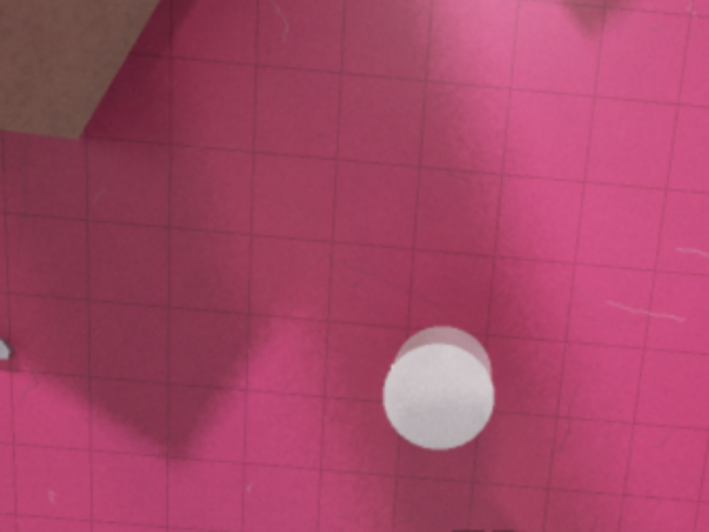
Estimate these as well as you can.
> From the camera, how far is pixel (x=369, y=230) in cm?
Approx. 20 centimetres.
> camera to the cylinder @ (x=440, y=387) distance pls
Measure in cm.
Approx. 17 centimetres.
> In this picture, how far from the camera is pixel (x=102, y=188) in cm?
Approx. 21 centimetres.
